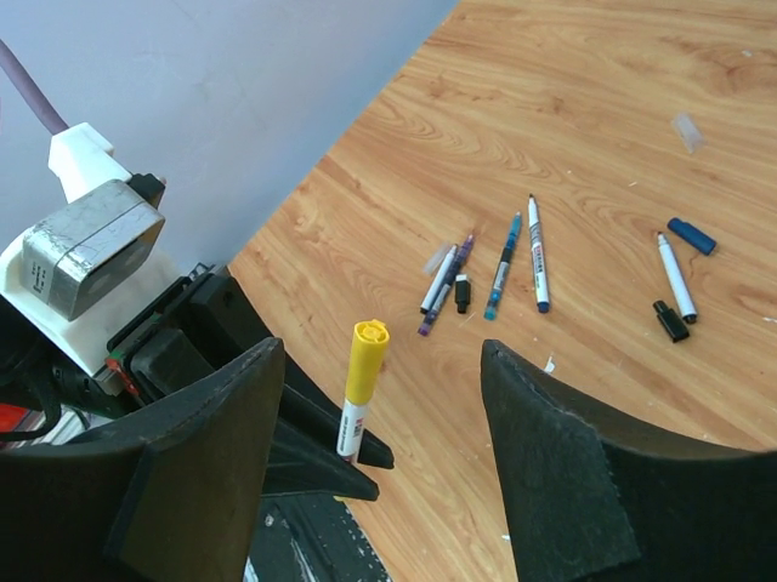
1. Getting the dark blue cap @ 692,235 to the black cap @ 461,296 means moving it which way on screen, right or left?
Left.
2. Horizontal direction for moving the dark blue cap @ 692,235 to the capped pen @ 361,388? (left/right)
Left.
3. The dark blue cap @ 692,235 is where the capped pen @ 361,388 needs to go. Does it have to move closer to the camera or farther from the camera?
Farther.
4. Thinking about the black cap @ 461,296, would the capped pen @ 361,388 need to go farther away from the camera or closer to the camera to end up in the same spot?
Farther.
